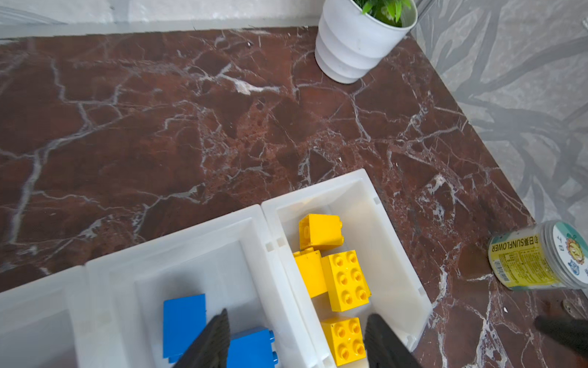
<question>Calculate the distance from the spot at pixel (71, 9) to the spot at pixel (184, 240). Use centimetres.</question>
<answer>33.6 centimetres.</answer>
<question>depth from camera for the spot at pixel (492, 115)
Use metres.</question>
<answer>0.539 metres.</answer>
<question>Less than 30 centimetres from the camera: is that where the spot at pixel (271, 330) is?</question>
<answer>Yes.</answer>
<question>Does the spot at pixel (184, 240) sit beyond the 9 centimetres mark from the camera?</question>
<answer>Yes.</answer>
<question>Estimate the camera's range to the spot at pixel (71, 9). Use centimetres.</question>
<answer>31.3 centimetres.</answer>
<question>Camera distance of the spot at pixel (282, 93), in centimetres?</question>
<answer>37.1 centimetres.</answer>
